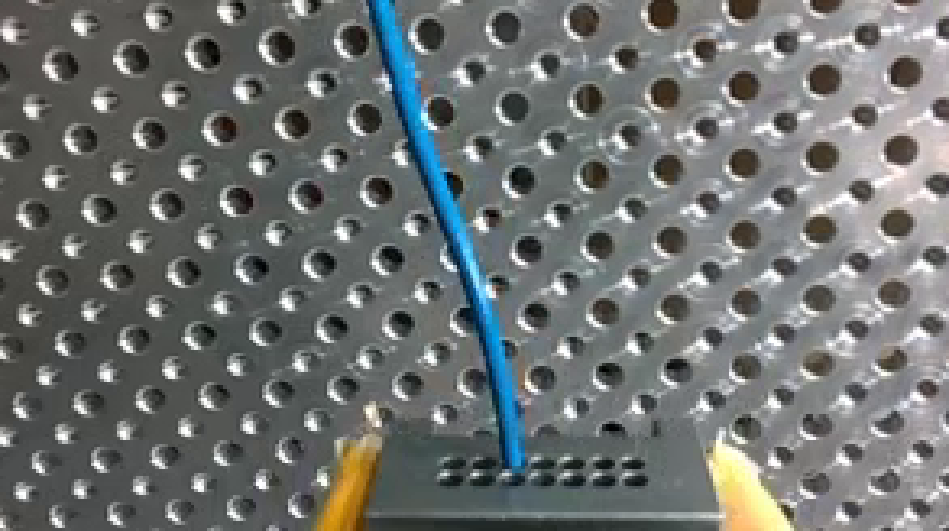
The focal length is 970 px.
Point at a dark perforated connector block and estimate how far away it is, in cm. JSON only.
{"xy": [607, 513], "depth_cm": 11.0}
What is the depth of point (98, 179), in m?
0.274
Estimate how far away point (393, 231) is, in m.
0.275
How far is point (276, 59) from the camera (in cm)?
26.0
